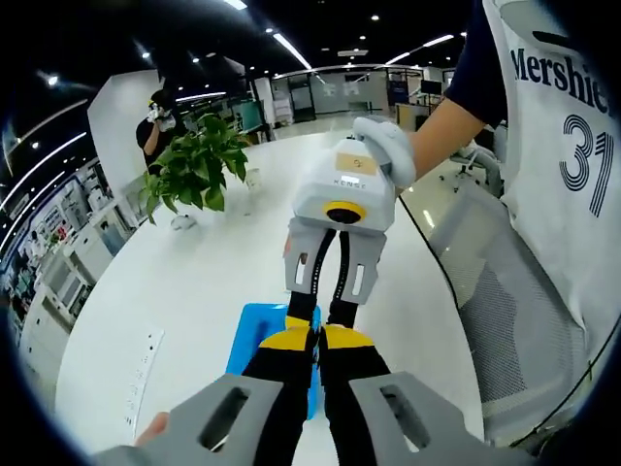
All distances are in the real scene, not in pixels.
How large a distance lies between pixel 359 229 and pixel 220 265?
0.405m

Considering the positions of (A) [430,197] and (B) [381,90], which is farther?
(B) [381,90]

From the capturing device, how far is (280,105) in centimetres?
572.0

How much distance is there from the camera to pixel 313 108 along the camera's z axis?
574.0cm

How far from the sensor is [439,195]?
2056mm

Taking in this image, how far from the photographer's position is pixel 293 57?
405.1cm

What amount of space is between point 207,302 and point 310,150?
1003mm

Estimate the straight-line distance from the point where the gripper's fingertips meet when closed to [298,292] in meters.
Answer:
0.054

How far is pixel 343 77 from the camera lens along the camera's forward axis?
4.973 meters

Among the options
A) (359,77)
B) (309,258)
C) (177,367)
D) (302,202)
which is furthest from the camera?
(359,77)

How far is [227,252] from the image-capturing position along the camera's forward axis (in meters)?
0.496

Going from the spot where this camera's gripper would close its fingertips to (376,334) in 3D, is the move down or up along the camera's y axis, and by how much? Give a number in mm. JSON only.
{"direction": "down", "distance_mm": 97}

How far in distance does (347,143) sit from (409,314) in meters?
0.287

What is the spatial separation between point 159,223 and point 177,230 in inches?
8.21

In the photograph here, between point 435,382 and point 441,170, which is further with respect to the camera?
point 441,170

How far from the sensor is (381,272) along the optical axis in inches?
14.76

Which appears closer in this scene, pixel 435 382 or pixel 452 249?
pixel 435 382

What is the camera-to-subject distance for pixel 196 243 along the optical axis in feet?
1.824

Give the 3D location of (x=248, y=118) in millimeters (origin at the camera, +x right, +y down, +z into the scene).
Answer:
(-555, -969, 1474)

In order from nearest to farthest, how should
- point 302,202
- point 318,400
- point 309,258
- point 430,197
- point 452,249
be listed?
point 302,202, point 309,258, point 318,400, point 452,249, point 430,197

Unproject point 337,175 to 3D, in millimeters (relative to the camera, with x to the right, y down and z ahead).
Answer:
(13, -35, 118)

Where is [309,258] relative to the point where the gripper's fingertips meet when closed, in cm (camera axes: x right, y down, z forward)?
(-0.8, -3.7, 5.7)

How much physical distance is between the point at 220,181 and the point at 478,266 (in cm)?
66.5

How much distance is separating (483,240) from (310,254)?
344mm

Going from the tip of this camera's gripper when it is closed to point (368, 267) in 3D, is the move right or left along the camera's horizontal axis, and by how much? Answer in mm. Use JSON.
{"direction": "right", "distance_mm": 42}

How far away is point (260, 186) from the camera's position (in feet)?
2.538

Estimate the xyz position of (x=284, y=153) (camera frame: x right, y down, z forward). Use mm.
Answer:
(-182, -486, 1174)
